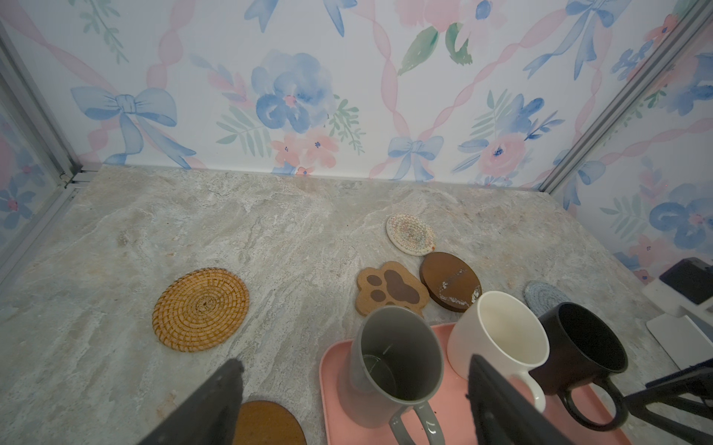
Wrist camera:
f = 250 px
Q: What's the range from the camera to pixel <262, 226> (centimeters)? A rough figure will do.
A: 43
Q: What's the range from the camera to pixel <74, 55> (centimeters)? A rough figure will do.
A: 36
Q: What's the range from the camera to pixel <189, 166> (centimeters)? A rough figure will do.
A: 51
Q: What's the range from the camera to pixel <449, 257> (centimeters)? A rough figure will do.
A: 45
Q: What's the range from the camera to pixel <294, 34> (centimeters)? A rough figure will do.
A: 41
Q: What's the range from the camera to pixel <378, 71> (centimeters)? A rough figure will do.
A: 47
